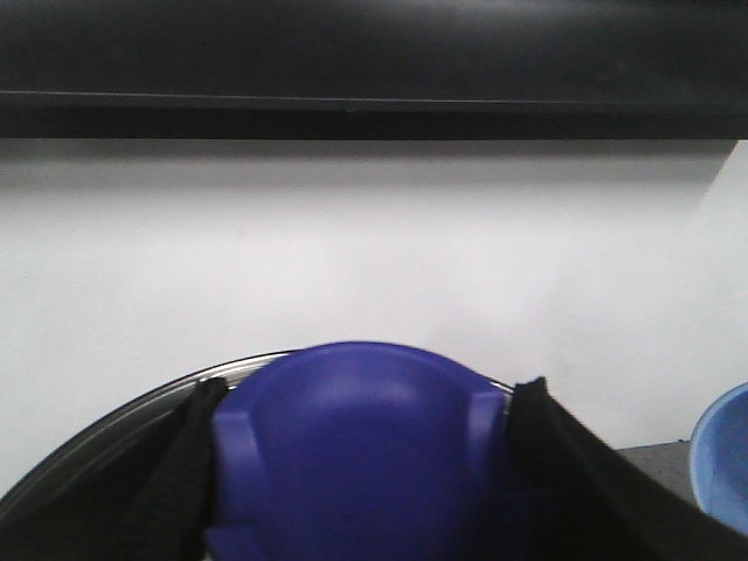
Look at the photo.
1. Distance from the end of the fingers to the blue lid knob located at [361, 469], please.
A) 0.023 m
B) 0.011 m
B
